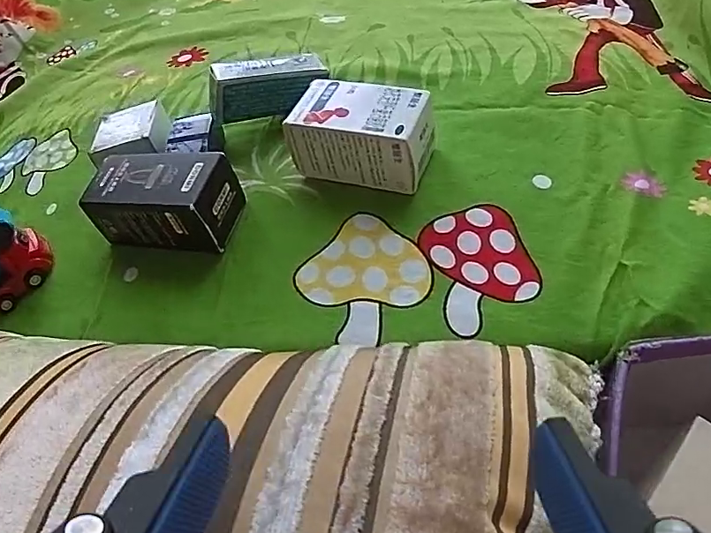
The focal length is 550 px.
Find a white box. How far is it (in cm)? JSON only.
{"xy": [346, 133], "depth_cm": 25.7}
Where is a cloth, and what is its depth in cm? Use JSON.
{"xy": [694, 145], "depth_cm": 27.2}
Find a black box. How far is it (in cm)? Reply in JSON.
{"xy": [179, 200], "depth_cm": 25.0}
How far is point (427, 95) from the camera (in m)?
0.266
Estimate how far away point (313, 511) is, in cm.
13.0
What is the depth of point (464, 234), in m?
0.261
